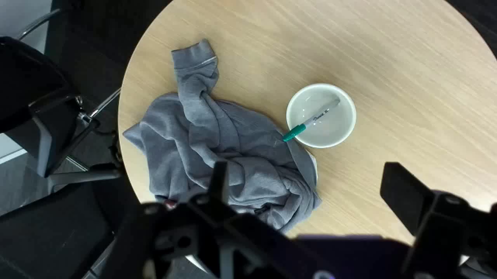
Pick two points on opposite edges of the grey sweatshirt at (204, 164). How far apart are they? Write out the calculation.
Actual size: about 30.6 cm
Opposite edges: (167, 198), (261, 114)
Apparent size = sqrt((261 - 167)^2 + (198 - 114)^2) = 126 px
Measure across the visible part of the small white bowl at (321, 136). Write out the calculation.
Actual size: about 13.0 cm
Opposite edges: (286, 115), (356, 115)
Apparent size = 356 - 286 = 70 px
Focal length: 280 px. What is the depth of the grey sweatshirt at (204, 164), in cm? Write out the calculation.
Depth = focal length * actual size / apparent size = 280 * 30.6 / 126 = 68.0 cm
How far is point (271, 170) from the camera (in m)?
0.63
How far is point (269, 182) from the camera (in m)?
0.62
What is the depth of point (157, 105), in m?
0.66
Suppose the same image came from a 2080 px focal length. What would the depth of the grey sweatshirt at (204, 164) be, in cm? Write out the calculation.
Depth = focal length * actual size / apparent size = 2080 * 30.6 / 126 = 505.1 cm
